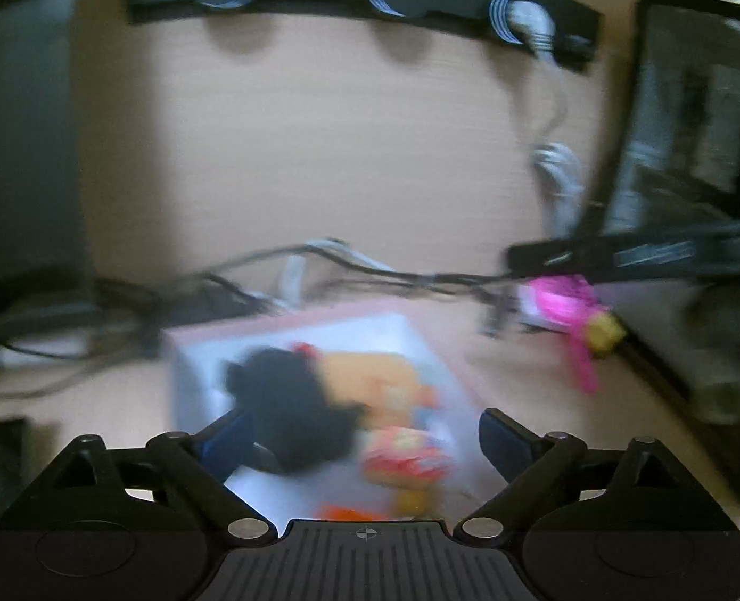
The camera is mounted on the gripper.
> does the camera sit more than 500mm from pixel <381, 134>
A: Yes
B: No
B
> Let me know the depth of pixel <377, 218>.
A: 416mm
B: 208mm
A
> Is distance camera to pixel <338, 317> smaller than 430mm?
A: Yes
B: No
A
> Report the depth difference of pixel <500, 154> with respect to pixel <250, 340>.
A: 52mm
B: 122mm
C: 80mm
B
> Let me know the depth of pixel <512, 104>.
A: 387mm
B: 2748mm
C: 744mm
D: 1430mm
A
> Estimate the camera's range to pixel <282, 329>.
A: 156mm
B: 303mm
B
